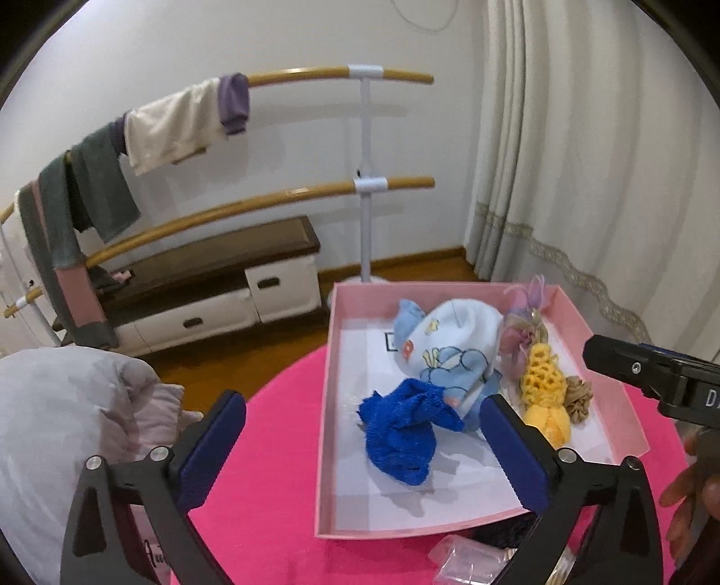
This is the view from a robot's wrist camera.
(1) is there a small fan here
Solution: No.
